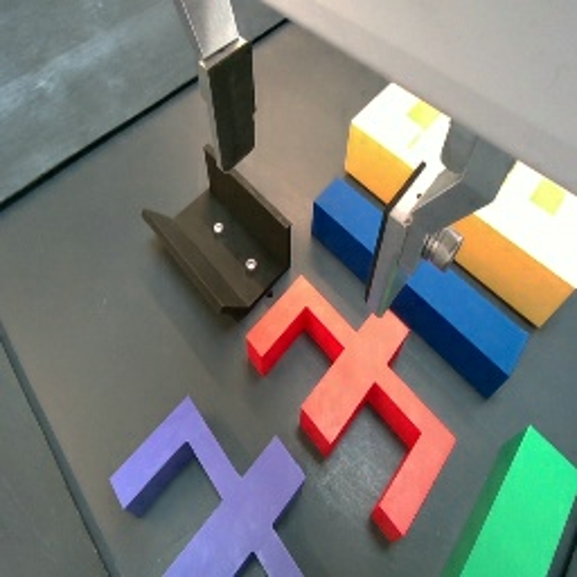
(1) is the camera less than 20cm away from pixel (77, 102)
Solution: No.
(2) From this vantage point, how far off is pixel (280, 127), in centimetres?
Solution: Roughly 45.2cm.
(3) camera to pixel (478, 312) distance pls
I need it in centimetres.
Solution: Roughly 29.0cm.
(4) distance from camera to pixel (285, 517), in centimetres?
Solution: Roughly 25.8cm.
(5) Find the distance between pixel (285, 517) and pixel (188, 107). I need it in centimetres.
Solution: Roughly 39.6cm.
